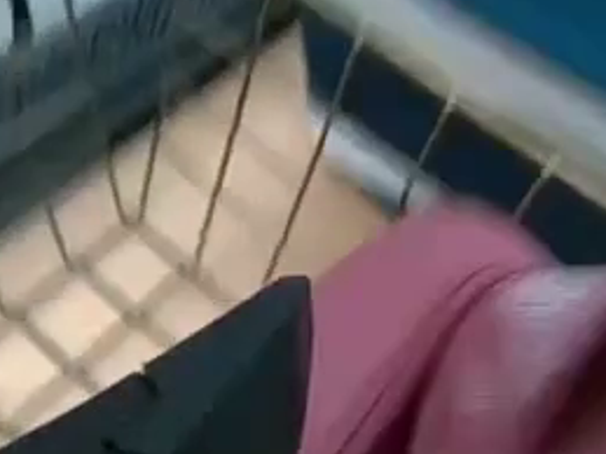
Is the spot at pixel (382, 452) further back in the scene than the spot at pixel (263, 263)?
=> no
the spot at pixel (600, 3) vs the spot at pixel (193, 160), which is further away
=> the spot at pixel (600, 3)
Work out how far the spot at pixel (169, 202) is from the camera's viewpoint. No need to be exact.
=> 295 mm
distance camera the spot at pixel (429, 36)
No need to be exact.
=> 197 mm
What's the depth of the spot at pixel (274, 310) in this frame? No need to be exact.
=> 94 mm
